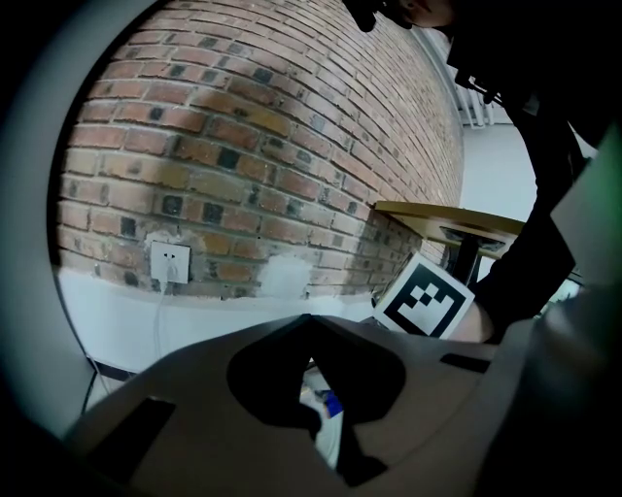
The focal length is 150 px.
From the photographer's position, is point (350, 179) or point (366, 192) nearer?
point (350, 179)

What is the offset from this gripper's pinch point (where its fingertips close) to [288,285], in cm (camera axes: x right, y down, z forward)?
(-6.9, 6.4, 30.4)

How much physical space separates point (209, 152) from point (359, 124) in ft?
1.45

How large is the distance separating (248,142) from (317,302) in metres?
0.49

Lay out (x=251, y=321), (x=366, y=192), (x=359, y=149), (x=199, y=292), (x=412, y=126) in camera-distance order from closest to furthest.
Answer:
(x=199, y=292)
(x=251, y=321)
(x=359, y=149)
(x=366, y=192)
(x=412, y=126)

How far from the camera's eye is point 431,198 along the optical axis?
777mm

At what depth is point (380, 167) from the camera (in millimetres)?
470

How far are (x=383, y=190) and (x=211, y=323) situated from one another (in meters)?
0.69

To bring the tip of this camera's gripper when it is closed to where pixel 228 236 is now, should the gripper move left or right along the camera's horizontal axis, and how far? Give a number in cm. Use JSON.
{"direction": "left", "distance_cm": 18.7}

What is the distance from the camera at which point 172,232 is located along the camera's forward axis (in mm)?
239

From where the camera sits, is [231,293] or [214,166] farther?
[231,293]

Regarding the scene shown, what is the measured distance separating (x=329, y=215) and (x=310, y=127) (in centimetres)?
24.4

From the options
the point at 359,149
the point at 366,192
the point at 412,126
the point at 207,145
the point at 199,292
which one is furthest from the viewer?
the point at 412,126

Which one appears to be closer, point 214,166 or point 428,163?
point 214,166

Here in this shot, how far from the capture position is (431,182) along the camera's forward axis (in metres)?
0.72

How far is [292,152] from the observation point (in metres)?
0.32

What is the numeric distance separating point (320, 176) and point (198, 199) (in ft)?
0.97

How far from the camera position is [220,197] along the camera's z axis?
27.2 centimetres

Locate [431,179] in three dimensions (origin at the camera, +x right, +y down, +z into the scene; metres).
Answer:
(0.779, -0.425, 0.722)

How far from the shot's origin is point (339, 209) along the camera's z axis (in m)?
0.43

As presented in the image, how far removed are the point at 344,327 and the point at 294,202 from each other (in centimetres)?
32.4

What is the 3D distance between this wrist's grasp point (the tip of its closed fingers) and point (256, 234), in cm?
27.1

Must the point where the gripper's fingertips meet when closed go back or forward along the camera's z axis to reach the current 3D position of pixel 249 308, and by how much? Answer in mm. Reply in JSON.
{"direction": "forward", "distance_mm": 235}

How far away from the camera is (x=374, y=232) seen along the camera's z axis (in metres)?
0.54

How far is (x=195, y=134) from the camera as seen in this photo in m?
0.21

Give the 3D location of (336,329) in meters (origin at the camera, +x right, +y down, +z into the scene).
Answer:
(0.016, 0.049, 0.078)

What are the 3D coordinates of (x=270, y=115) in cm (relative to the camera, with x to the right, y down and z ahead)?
(-8.9, -29.9, 26.6)
